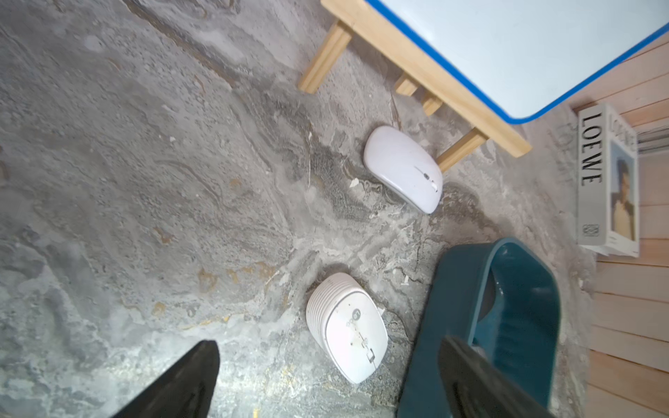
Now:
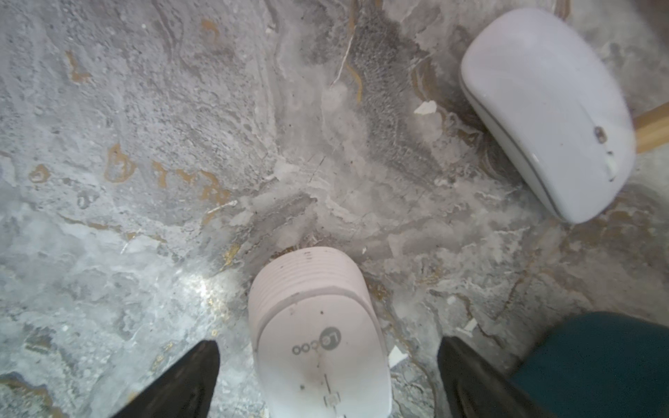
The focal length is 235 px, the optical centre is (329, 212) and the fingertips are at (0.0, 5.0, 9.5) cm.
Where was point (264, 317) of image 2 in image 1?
[325, 320]
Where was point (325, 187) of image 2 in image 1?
[321, 242]
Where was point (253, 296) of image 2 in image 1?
[311, 315]
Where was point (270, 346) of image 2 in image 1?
[333, 330]
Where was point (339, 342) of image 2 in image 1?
[360, 314]
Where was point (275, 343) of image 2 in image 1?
[335, 328]
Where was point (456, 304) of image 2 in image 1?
[397, 272]
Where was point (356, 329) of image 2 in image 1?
[365, 304]
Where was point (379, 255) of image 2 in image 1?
[356, 265]
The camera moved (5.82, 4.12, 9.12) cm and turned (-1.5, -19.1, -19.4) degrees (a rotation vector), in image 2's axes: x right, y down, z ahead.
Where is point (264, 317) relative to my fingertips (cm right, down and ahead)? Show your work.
Same point in image 1: (325, 320)
Lens distortion: small
With the camera's turn undone = (325, 320) rotated by (1.5, 19.1, 19.4) degrees = (368, 321)
Shift in x = 368 - 264 = 104 px
Pixels from centre = 368 - 329 = 39 px
Depth = (focal length * move right - pixels from centre * move ahead) / shift = (235 * 5.82 - 39 * 9.12) / 104 = (1367.7 - 355.68) / 104 = 1012.02 / 104 = 9.7 cm
Right of the camera ≈ -2.7 cm
Down from the camera ≈ 4.1 cm
From the fingertips = (right, down, depth) - fingertips = (-2.7, 4.1, 9.7) - (0.0, 5.0, 9.5) = (-2.7, -0.9, 0.2) cm
Between the fingers? maybe
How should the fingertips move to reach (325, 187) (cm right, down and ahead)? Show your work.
Same point in image 1: (321, 242)
Lens distortion: small
With the camera's turn undone = (321, 242) rotated by (1.5, 19.1, 19.4) degrees = (391, 246)
Shift in x = 391 - 325 = 66 px
Pixels from centre = 391 - 329 = 62 px
Depth = (focal length * move right - pixels from centre * move ahead) / shift = (235 * 5.82 - 62 * 9.12) / 66 = (1367.7 - 565.44) / 66 = 802.26 / 66 = 12.2 cm
Right of the camera = (x - centre x) * depth / focal length = (325 - 329) * 12.2 / 235 = -0.2 cm
Down from the camera = (y - centre y) * depth / focal length = (187 - 212) * 12.2 / 235 = -1.3 cm
From the fingertips = (right, down, depth) - fingertips = (-0.2, -1.3, 12.2) - (0.0, 5.0, 9.5) = (-0.2, -6.3, 2.7) cm
Between the fingers? no
